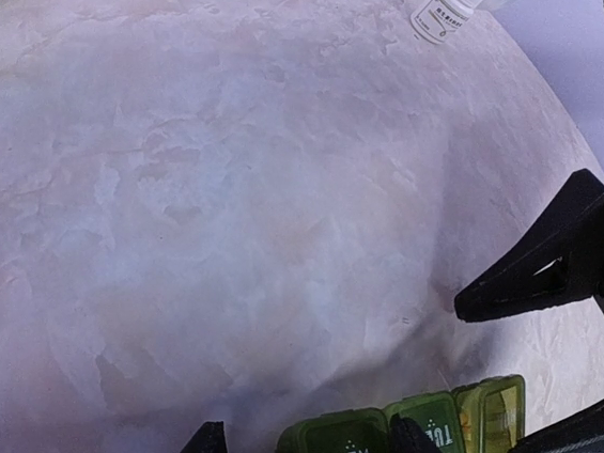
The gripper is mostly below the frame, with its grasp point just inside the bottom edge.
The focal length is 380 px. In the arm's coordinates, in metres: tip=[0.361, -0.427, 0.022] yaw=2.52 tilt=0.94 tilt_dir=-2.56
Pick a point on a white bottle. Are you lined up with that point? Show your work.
White bottle: at (445, 12)
Where the gripper would land if lowered vertically: (307, 437)
Error right in the image ≈ 0.110 m
Error up in the image ≈ 0.252 m
Image right, in the arm's axes = (cos(yaw), sin(yaw)) = (cos(2.52), sin(2.52)) = (-0.813, 0.582)
Image up, in the arm's axes = (-sin(yaw), cos(yaw)) = (-0.582, -0.813)
Move = error right × image right + error up × image up = 0.110 × (-0.813, 0.582) + 0.252 × (-0.582, -0.813) = (-0.236, -0.141) m
Goal = tip + move = (0.361, -0.427) + (-0.236, -0.141) = (0.125, -0.568) m
Length of the move = √((-0.236)² + (-0.141)²) = 0.275 m
Lined up (within 0.02 m)? 0.275 ≥ 0.02, so no
